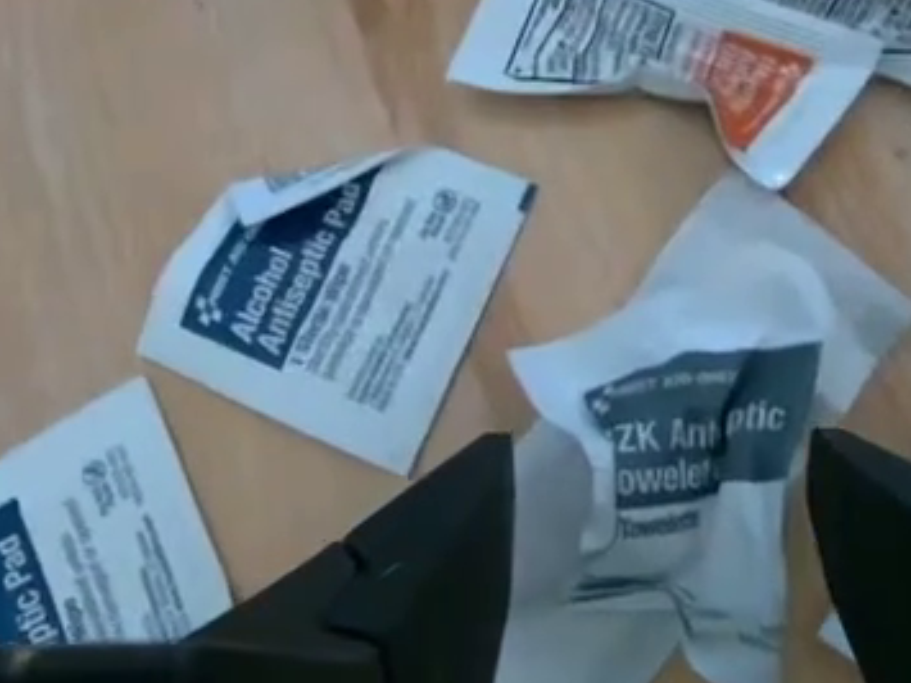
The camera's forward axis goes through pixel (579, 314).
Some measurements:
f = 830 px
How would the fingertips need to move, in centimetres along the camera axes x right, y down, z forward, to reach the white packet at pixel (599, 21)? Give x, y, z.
(-0.7, -6.6, 2.3)
